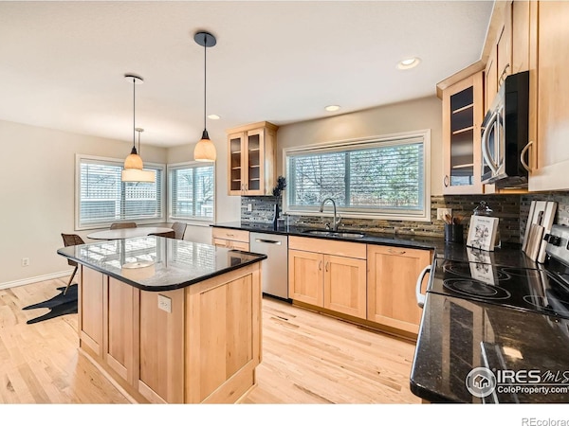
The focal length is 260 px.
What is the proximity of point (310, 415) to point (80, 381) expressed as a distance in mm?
1963

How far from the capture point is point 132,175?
293 centimetres

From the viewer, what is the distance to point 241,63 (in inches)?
81.3

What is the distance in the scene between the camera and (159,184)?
5.42m

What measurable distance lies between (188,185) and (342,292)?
3.78m

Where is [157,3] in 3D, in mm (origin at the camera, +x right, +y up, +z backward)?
(-697, 1154, -1423)

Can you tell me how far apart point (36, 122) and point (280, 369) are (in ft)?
14.8

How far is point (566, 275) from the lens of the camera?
4.23ft

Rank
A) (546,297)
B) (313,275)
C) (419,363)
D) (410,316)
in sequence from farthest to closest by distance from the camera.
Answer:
(313,275), (410,316), (546,297), (419,363)

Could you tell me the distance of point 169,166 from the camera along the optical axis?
213 inches

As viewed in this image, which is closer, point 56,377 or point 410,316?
point 56,377

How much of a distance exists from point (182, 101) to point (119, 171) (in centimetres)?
273

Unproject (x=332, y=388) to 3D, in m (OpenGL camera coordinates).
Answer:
(0.33, -1.20, -1.79)

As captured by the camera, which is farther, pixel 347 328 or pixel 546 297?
pixel 347 328

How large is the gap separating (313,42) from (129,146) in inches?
172

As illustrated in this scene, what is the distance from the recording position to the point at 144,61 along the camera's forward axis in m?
2.01

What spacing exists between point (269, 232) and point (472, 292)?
231 centimetres

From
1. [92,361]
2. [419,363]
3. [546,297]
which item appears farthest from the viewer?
[92,361]

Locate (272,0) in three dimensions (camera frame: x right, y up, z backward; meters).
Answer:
(-0.07, 1.15, -1.41)

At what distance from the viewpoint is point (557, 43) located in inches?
30.8

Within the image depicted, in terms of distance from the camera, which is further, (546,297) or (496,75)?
(496,75)

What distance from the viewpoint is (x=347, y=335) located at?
8.20 ft

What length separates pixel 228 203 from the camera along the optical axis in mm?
4518
